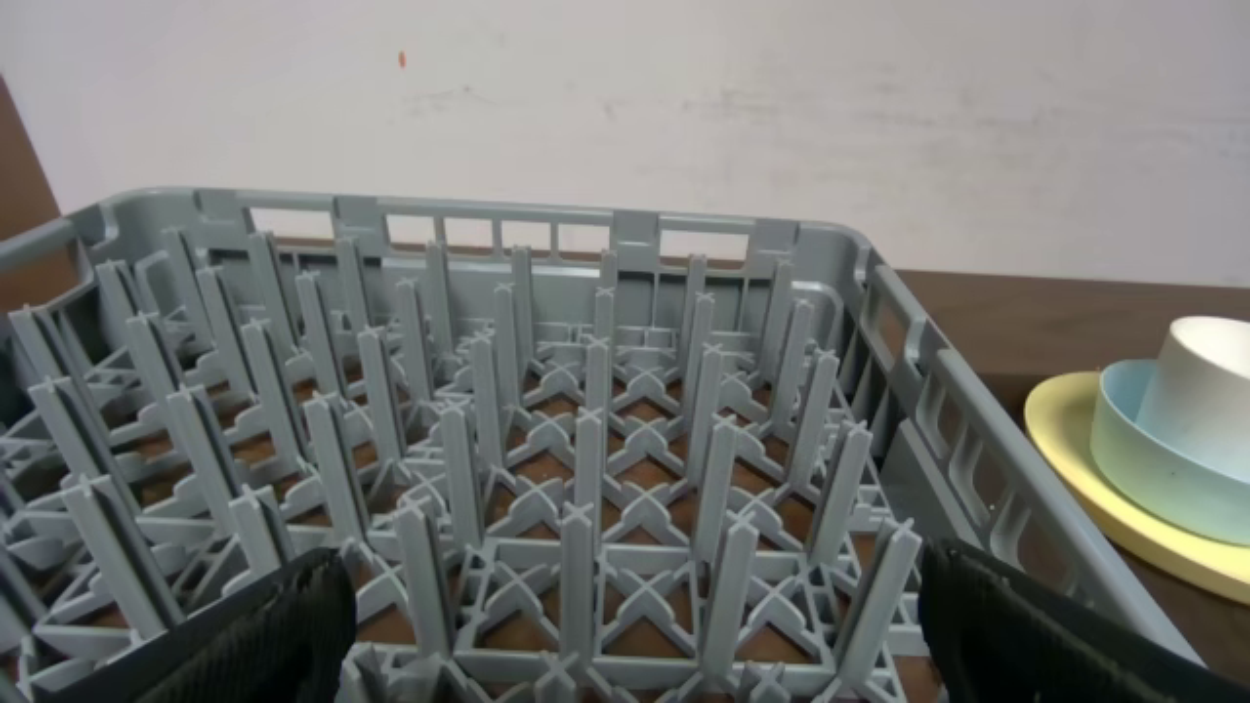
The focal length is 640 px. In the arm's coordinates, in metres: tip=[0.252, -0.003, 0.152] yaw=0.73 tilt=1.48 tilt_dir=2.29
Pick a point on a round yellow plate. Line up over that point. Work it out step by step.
Round yellow plate: pixel (1200, 559)
Where the gripper would land: below the image
Offset right in the image: about 0.280 m
Offset up in the image: about 0.139 m
Image right, in the arm's axes = (cos(yaw), sin(yaw)) = (cos(0.73), sin(0.73)) = (0.745, 0.667)
Image up, in the arm's axes = (-sin(yaw), cos(yaw)) = (-0.667, 0.745)
Move = offset right * image right + offset up * image up = 0.280 * (0.745, 0.667) + 0.139 * (-0.667, 0.745) = (0.116, 0.290) m
Target = tip + move = (0.252, -0.003) + (0.116, 0.290) = (0.368, 0.287) m
Distance to move = sqrt(0.116^2 + 0.290^2) = 0.312 m
Lined up to begin with (within 0.02 m)? 0.312 >= 0.02, so no
